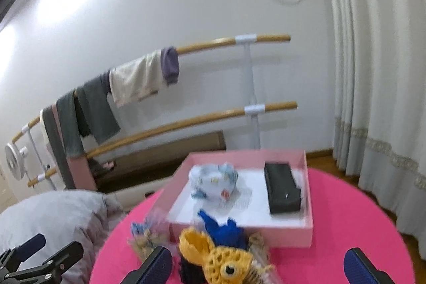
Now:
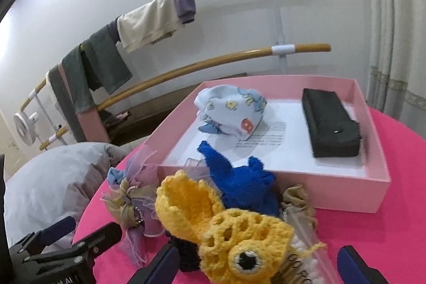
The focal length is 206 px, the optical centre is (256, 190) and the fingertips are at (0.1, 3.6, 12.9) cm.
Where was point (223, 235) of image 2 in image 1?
[217, 258]
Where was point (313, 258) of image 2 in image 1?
[266, 273]
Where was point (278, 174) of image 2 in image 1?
[245, 228]
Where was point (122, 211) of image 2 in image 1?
[145, 251]
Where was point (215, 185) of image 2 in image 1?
[209, 234]
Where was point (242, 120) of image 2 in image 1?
[221, 191]
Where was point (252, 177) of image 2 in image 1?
[230, 230]
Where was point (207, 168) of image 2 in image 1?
[204, 225]
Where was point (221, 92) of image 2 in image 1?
[207, 170]
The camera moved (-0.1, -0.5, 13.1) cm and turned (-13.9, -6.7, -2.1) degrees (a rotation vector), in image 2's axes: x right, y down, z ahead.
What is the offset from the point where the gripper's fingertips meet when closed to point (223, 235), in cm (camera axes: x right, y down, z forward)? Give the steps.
In image 1: (217, 258)
Lens distortion: too large to triangulate
Estimated depth ≈ 11.9 cm
Right of the camera = (x - centre x) × depth / focal length = (223 - 256) × 11.9 / 206 = -1.9 cm
Down from the camera = (y - centre y) × depth / focal length = (235 - 190) × 11.9 / 206 = 2.6 cm
From the fingertips = (right, down, depth) - fingertips = (-1.9, 2.6, 11.9) - (0.1, 3.6, 12.9) = (-2.0, -1.0, -1.0) cm
Between the fingers? maybe
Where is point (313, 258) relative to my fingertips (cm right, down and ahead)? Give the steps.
In image 1: (266, 273)
Lens distortion: too large to triangulate
Estimated depth ≈ 14.3 cm
Right of the camera ≈ 4.2 cm
Down from the camera ≈ 5.1 cm
From the fingertips = (right, down, depth) - fingertips = (4.2, 5.1, 14.3) - (0.1, 3.6, 12.9) = (4.1, 1.5, 1.4) cm
Between the fingers? maybe
